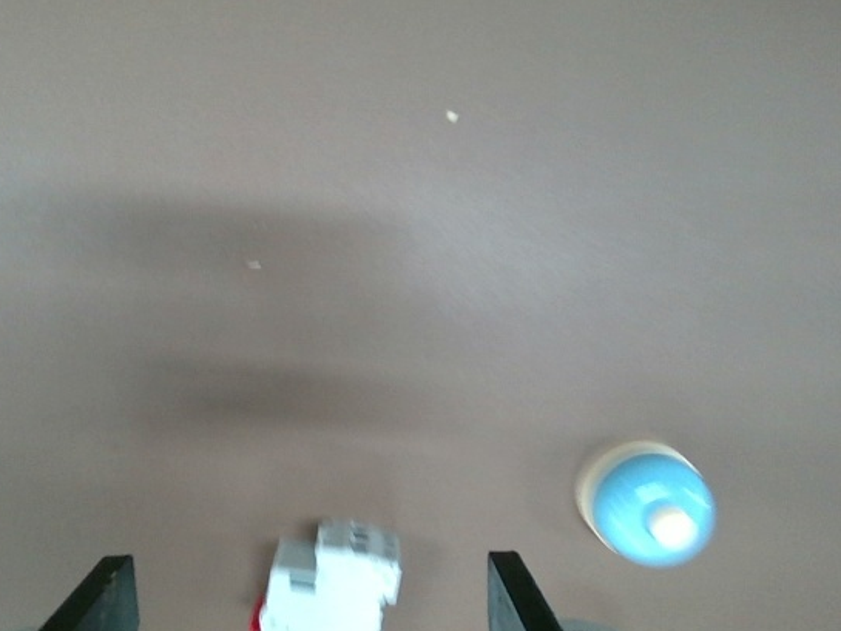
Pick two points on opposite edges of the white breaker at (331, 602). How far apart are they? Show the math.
Actual span: about 6.1 cm
Edge pixels: (268, 590), (381, 612)
Apparent span = sqrt((381 - 268)^2 + (612 - 590)^2) = 115 px
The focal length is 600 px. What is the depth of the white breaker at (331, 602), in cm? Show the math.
Depth = focal length * actual span / apparent span = 600 * 6.1 / 115 = 31.8 cm
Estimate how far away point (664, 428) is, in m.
0.327
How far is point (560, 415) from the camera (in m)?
0.328
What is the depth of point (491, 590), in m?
0.145
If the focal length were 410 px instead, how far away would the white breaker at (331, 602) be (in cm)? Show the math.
Depth = focal length * actual span / apparent span = 410 * 6.1 / 115 = 21.7 cm
